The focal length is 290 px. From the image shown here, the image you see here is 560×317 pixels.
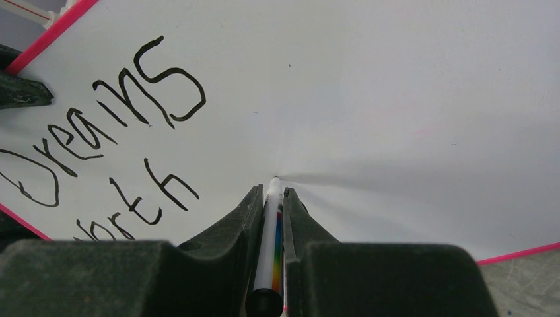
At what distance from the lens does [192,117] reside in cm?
19.1

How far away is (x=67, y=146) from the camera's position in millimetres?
216

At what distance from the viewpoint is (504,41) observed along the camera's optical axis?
14.5 cm

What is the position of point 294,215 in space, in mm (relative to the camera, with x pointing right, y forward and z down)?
(3, 103, 21)

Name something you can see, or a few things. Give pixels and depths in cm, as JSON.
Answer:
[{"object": "marker", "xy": [272, 238], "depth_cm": 9.9}]

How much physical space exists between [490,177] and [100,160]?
0.282m

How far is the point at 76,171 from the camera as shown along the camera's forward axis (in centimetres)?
22.9

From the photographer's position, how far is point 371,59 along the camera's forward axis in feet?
0.518

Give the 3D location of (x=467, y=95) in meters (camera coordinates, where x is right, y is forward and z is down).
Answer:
(0.104, 0.162, -0.035)

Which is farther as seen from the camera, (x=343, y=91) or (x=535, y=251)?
(x=535, y=251)

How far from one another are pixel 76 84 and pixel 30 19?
18.15 inches

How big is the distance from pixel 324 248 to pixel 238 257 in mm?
41

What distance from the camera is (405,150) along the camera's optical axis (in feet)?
0.607

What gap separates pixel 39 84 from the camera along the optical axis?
0.186m

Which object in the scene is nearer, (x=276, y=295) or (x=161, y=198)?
(x=276, y=295)

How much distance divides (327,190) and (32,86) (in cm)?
20.7

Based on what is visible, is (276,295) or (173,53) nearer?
(276,295)

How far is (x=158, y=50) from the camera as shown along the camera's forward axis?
0.169 meters
